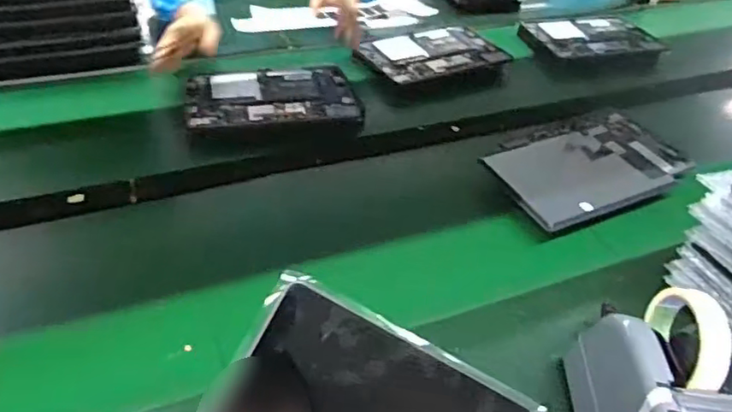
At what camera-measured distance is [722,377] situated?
18.61 inches

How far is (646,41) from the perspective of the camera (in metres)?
1.265

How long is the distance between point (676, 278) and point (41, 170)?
0.890 metres

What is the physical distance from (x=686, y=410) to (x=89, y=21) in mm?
988

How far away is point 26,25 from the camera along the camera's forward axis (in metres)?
0.956

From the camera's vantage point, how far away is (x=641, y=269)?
0.740m

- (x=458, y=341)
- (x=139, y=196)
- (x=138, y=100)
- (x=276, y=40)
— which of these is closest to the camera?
(x=458, y=341)

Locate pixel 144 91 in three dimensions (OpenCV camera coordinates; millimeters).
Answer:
(-366, -191, 993)

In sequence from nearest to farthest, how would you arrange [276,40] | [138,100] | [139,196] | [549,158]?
[139,196] < [549,158] < [138,100] < [276,40]

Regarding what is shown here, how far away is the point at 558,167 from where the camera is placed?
33.38 inches

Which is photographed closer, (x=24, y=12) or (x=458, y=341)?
(x=458, y=341)

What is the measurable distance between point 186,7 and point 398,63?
1.232 feet

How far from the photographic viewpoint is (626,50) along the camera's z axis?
1152 millimetres

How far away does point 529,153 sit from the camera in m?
0.862

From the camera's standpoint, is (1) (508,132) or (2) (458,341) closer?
(2) (458,341)

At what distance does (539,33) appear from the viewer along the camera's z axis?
4.040 ft

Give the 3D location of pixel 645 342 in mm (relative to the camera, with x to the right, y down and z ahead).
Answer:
(234, 114, 502)

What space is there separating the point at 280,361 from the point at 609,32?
0.971 m

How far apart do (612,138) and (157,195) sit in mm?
669

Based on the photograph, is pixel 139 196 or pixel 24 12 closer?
pixel 139 196

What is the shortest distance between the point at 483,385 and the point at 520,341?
0.302 m

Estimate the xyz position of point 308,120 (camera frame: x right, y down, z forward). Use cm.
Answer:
(-8.5, -12.6, 88.6)

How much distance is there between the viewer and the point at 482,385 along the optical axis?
35.2 centimetres
